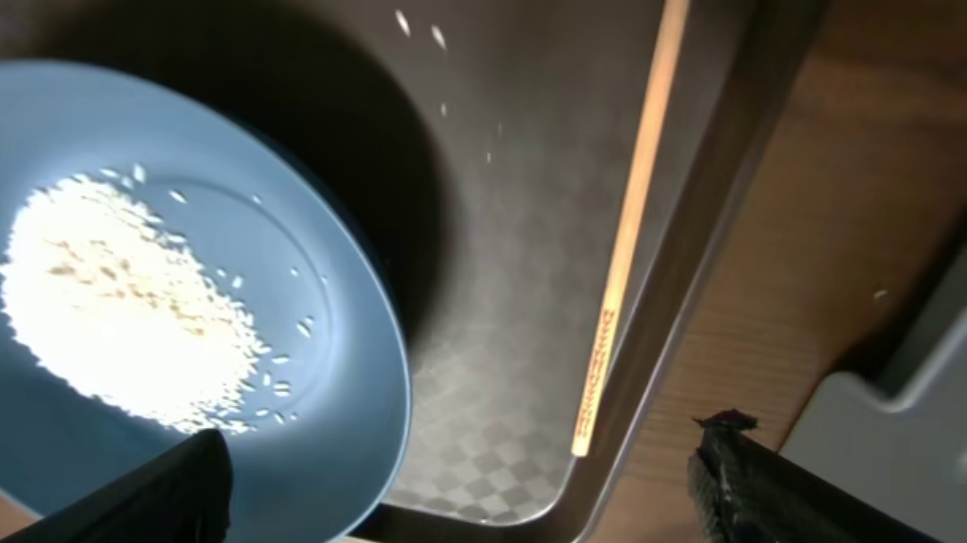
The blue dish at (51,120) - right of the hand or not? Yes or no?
No.
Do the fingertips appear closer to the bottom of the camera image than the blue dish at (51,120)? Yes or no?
Yes.
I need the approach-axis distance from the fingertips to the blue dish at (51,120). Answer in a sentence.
Only counting the approach direction, the blue dish at (51,120) is forward of the fingertip plane by 10.5 centimeters.
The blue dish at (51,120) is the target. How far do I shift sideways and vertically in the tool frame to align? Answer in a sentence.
To line the gripper up with the blue dish at (51,120) in its own frame, it should move 13.4 centimeters left and 5.0 centimeters up.
